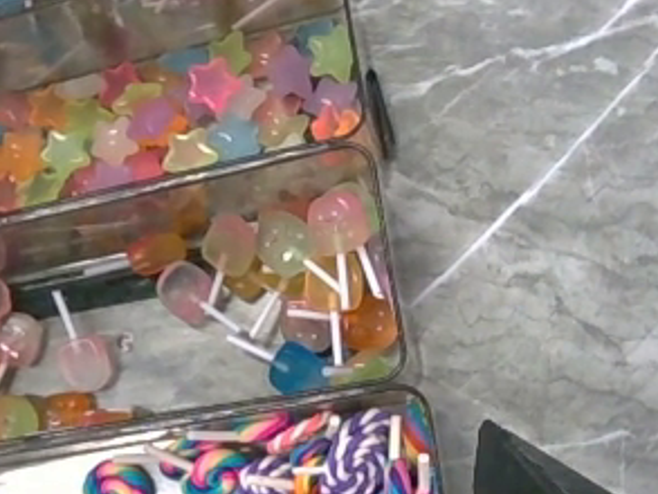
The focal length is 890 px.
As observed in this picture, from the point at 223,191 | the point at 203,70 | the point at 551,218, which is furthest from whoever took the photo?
the point at 203,70

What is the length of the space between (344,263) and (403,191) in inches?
1.97

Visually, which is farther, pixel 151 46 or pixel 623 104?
pixel 151 46

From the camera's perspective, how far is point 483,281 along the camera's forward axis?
0.329m

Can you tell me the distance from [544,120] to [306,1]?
4.00 inches

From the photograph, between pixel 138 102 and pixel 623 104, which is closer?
pixel 623 104

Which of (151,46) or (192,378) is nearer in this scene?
(192,378)

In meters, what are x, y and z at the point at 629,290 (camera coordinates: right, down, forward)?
(0.105, 0.016, 0.319)

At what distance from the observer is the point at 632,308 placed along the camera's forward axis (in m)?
0.318

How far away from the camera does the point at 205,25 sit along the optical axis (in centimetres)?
35.8

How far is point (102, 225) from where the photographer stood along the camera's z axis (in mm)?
322

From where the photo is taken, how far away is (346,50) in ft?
1.149

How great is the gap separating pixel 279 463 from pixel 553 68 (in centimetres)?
17.8

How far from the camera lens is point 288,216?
0.323 meters

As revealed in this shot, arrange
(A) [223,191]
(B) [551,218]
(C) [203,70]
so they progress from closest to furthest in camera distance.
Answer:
(A) [223,191] → (B) [551,218] → (C) [203,70]

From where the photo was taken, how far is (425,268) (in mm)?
334

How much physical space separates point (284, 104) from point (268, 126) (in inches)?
0.42

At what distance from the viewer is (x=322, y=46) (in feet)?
1.153

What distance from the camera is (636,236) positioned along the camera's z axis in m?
0.323

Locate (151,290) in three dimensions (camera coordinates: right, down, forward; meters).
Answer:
(-0.071, 0.018, 0.349)

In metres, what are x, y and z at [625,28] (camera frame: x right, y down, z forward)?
(0.108, -0.080, 0.343)

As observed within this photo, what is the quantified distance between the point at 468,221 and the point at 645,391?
0.285 ft

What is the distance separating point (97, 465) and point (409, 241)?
0.147m
